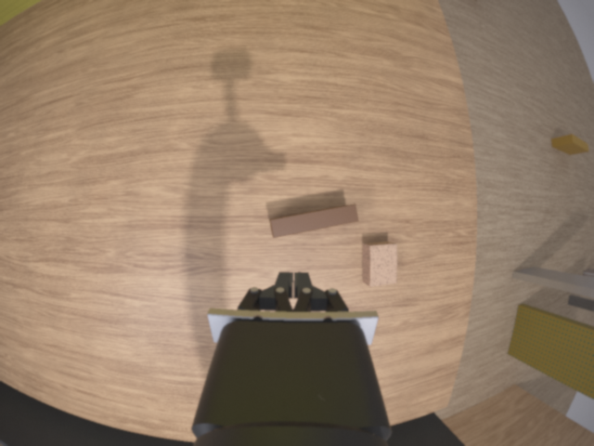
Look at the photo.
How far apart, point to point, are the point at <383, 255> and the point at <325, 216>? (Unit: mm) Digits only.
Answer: 112
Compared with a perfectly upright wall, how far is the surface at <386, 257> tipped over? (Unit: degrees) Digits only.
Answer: 90
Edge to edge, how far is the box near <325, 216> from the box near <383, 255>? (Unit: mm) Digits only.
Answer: 43
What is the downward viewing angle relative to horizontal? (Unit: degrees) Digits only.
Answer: 83
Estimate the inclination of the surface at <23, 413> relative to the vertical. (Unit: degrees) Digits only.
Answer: 0
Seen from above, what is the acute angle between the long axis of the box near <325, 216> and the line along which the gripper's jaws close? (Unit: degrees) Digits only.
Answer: 11
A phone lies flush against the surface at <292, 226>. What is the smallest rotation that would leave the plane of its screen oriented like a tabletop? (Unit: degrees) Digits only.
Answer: 0
